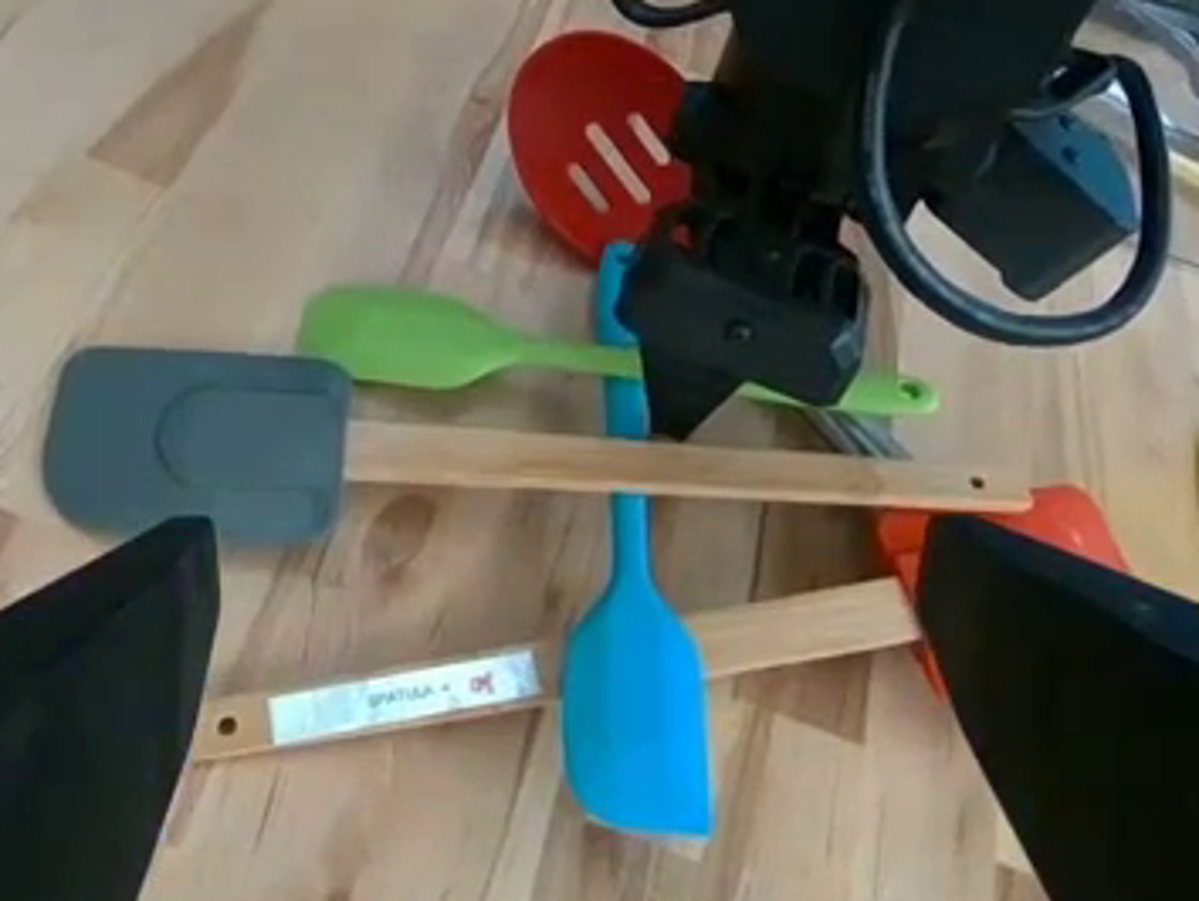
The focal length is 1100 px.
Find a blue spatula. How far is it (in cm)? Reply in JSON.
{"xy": [645, 706], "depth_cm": 29.0}
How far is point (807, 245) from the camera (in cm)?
27.7
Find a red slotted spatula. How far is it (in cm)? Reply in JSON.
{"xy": [601, 140], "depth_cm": 40.9}
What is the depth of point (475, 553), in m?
0.335
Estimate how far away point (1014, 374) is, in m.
0.434
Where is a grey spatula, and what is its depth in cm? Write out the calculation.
Location: (198, 428)
Edges: (47, 437), (1024, 491)
Apparent size = √((1024 − 47)² + (491 − 437)²) = 978 px
True size ≈ 30.1 cm
Depth = focal length × true size ÷ apparent size = 1100 × 30.1 ÷ 978 = 33.9 cm
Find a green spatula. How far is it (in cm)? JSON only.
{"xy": [431, 340], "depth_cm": 35.9}
